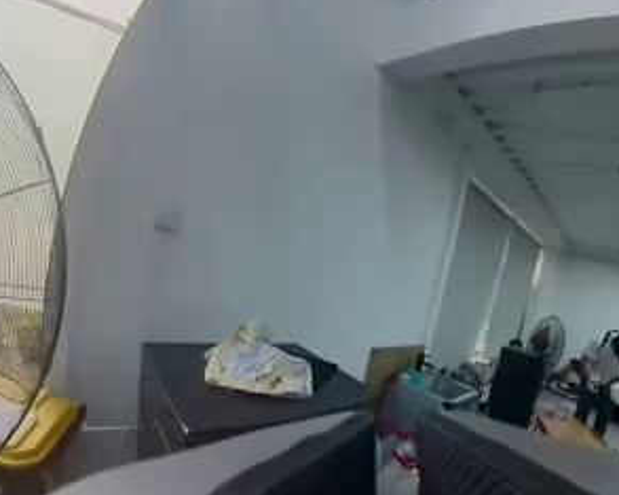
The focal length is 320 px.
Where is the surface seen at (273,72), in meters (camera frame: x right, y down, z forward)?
(-0.187, -0.780, 1.372)

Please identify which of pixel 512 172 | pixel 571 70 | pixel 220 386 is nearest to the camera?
pixel 220 386

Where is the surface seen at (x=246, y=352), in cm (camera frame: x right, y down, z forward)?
(-19.5, 30.7, 93.8)

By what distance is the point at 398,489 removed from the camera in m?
1.191

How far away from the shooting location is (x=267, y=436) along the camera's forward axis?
0.280 ft

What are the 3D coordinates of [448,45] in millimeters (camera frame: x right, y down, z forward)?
(636, -1020, 1325)

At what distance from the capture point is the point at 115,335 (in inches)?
45.67

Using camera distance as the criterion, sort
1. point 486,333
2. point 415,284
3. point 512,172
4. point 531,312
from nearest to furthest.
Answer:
point 415,284 → point 512,172 → point 486,333 → point 531,312

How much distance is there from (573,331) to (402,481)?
483.6cm

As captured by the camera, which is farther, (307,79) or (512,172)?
(512,172)

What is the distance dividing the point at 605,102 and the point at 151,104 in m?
2.471

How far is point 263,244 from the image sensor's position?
147.9 centimetres

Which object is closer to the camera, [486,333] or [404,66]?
[404,66]

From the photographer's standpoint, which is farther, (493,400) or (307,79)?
(493,400)

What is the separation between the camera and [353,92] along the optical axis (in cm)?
163.9

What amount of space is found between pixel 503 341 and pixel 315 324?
13.194ft

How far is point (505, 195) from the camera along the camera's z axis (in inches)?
122.21

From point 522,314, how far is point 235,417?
5.452 meters

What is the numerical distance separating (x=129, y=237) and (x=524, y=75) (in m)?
2.273

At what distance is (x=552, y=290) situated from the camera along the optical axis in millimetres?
4478

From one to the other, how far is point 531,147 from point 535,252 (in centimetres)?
295.6

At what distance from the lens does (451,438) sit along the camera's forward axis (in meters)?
0.080

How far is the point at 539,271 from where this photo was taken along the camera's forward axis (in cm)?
465.8
